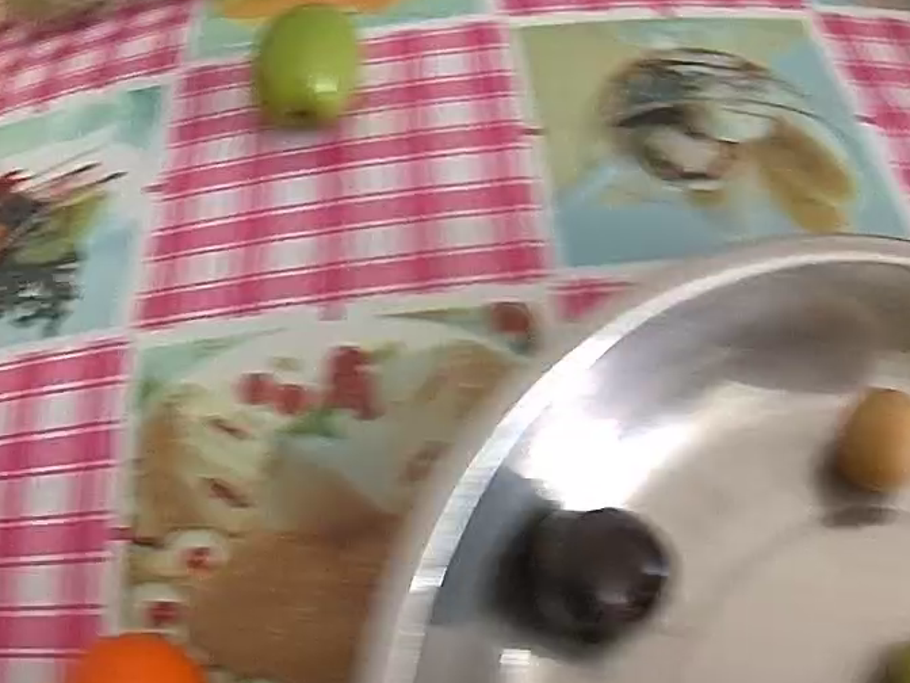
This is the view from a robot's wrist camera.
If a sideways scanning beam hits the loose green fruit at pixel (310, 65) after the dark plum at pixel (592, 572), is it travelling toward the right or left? Left
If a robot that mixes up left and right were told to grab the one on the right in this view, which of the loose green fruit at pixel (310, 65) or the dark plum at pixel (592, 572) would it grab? The loose green fruit
